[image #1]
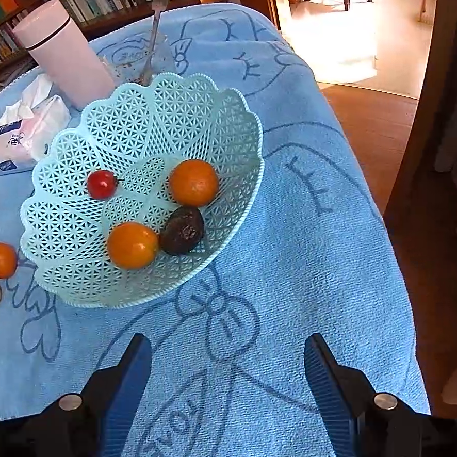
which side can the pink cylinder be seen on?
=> left
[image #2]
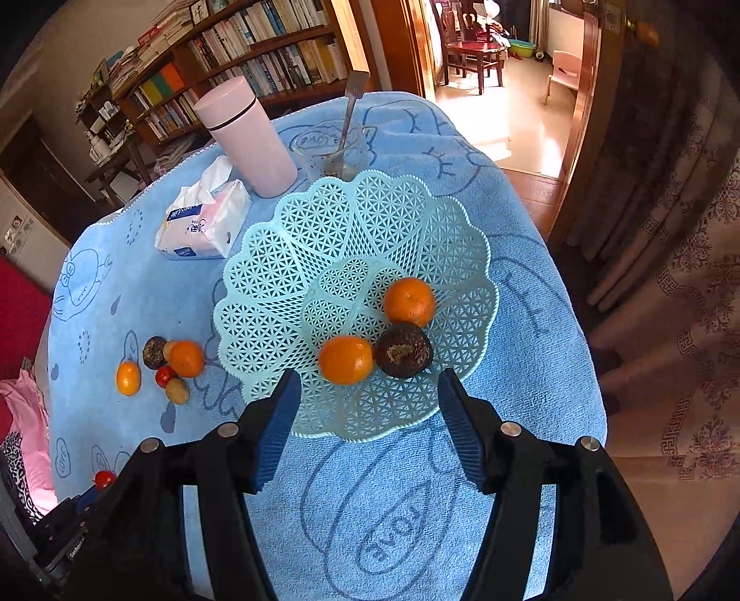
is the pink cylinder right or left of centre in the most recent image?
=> left
